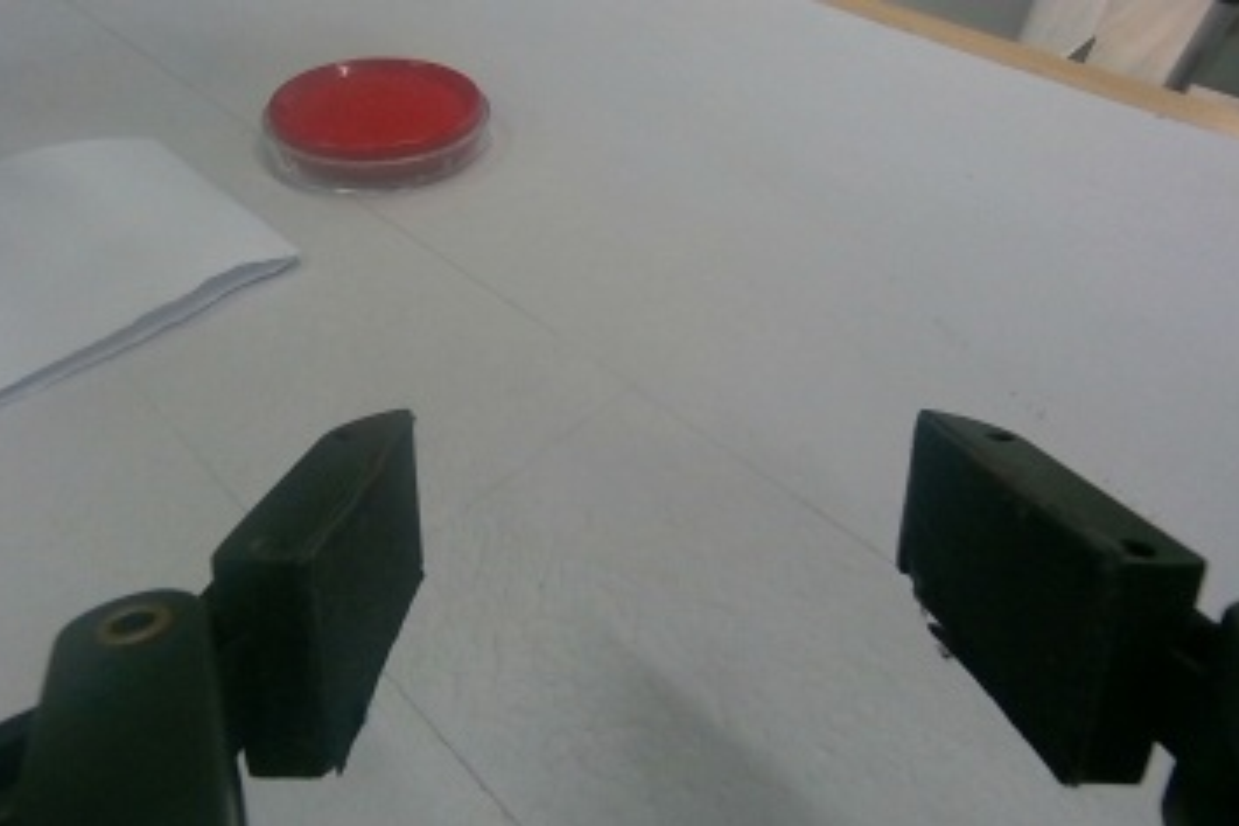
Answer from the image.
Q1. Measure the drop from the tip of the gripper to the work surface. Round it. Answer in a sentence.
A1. The fingertips are 5 cm off the work surface.

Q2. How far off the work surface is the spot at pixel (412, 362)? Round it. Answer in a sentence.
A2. Measured up from the work surface, the spot at pixel (412, 362) is at 0 cm.

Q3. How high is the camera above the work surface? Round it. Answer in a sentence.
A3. The camera is 14 cm above the work surface.

